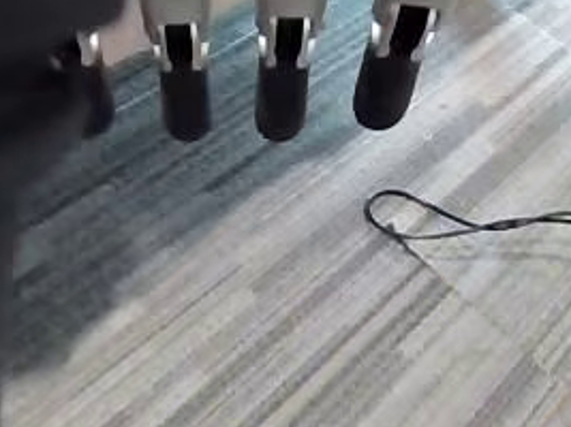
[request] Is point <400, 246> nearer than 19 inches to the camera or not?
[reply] no
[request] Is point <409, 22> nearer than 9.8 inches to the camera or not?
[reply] yes
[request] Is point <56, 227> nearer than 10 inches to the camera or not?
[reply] no
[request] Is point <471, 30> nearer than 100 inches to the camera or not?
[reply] yes
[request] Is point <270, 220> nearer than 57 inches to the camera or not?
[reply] yes
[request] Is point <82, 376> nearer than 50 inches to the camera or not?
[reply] yes
